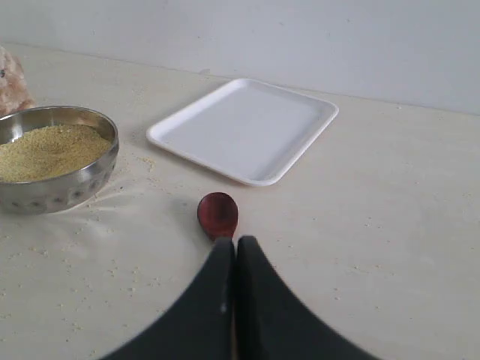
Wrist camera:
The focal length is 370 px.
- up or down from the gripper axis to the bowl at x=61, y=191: Down
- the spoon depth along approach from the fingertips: 0.23 m
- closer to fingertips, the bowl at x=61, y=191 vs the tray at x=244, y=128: The bowl
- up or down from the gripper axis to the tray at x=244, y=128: Down
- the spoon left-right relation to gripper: Left
